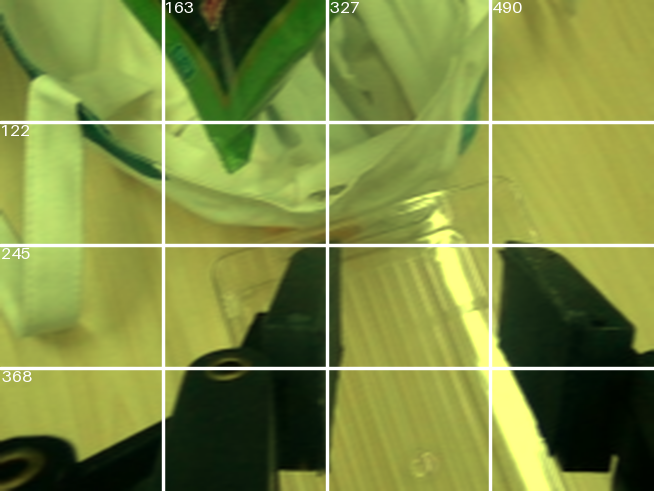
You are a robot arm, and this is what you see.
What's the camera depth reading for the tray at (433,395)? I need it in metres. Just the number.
0.302

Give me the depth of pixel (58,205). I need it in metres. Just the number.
0.252

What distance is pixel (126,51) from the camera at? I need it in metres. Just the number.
0.335

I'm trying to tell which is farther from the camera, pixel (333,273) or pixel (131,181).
pixel (131,181)

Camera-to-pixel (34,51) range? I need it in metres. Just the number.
0.301

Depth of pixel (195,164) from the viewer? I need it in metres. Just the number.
0.308

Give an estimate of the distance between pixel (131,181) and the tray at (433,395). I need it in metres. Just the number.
0.221

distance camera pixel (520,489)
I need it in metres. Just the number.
0.290

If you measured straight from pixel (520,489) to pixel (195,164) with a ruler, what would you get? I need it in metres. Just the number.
0.264

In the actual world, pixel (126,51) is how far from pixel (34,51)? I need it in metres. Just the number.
0.051

